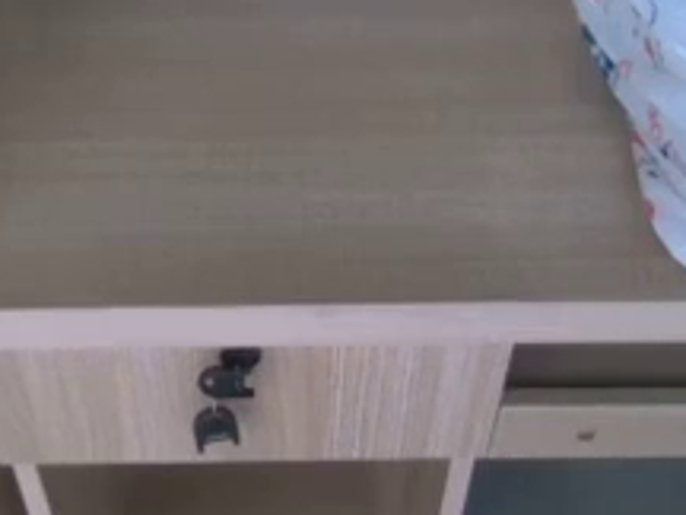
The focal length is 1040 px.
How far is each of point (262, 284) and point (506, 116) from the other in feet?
0.638

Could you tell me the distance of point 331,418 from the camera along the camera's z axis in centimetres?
58.9

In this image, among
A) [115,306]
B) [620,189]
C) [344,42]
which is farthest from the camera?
[344,42]

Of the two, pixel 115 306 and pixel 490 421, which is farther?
pixel 490 421

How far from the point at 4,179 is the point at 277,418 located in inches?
7.87

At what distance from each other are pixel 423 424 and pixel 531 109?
0.193 metres

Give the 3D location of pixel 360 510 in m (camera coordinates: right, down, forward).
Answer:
(0.018, 0.281, 1.130)

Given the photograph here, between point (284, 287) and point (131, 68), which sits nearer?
point (284, 287)

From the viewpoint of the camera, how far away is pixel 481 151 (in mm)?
596

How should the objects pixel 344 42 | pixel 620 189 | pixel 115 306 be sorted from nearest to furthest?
pixel 115 306 < pixel 620 189 < pixel 344 42

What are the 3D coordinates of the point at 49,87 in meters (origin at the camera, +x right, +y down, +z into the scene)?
(-0.176, -0.100, 0.620)

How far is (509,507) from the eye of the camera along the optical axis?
4.116ft

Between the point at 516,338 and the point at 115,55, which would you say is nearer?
the point at 516,338

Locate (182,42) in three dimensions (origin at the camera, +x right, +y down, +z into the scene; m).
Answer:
(-0.101, -0.131, 0.657)

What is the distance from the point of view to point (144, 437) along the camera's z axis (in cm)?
58.1

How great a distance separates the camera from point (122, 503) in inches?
42.11

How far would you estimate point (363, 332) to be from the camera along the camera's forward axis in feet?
1.691

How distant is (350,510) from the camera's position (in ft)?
3.707

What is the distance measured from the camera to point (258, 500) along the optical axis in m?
1.132

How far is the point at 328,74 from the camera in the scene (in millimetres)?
640

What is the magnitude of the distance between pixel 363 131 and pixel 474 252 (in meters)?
0.109

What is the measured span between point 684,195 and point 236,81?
263 millimetres

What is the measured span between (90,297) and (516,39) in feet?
1.067
